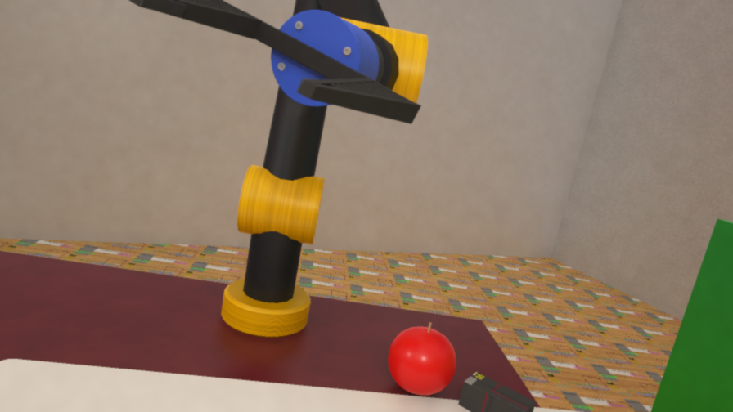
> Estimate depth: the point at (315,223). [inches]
21.9 inches
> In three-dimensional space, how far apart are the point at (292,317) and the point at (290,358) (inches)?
2.1 inches
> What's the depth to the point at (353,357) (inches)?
22.4 inches
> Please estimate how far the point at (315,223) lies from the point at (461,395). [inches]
9.3 inches
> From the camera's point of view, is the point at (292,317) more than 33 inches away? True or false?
false
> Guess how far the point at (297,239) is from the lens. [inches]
22.6 inches
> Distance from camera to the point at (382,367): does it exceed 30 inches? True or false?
false
